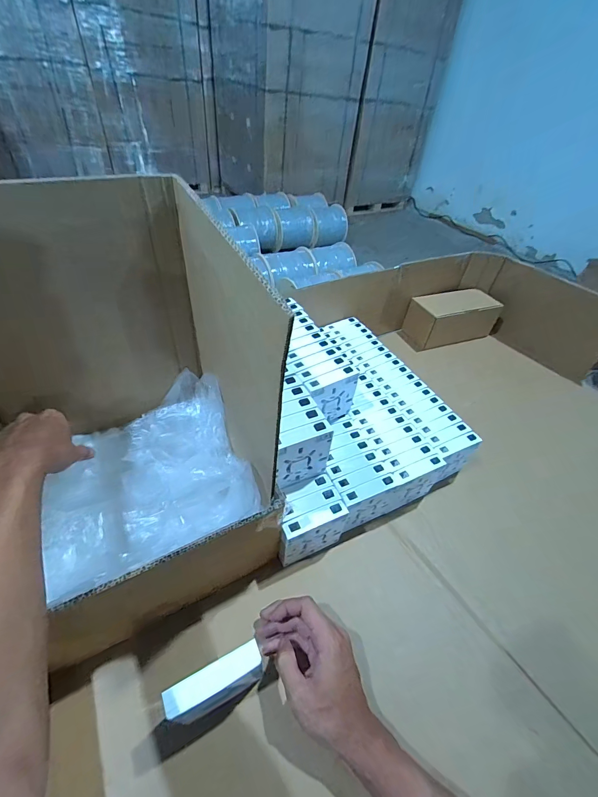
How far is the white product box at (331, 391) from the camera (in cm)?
50.2
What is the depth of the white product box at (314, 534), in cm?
44.8
